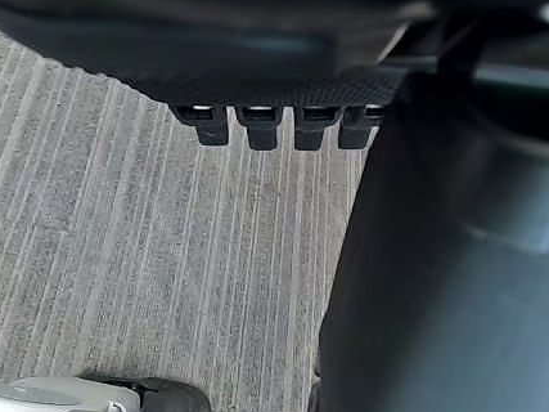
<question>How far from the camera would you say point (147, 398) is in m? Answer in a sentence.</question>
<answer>The z-distance from the camera to point (147, 398) is 0.518m.</answer>
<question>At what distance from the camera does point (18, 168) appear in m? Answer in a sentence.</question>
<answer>Point (18, 168) lies at roughly 0.586m from the camera.</answer>
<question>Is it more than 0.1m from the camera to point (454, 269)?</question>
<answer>No</answer>
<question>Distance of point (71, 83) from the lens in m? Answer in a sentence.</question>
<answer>In camera coordinates, point (71, 83) has a depth of 0.659m.</answer>
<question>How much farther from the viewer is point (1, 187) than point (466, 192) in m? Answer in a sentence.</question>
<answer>With point (466, 192) set to zero depth, point (1, 187) sits at 0.524m.</answer>
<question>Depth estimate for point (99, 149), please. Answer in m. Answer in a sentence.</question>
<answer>From the lens, point (99, 149) is about 0.641m away.</answer>
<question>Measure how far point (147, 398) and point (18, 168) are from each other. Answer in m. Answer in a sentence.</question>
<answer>The 3D distance between point (147, 398) and point (18, 168) comes to 0.387m.</answer>
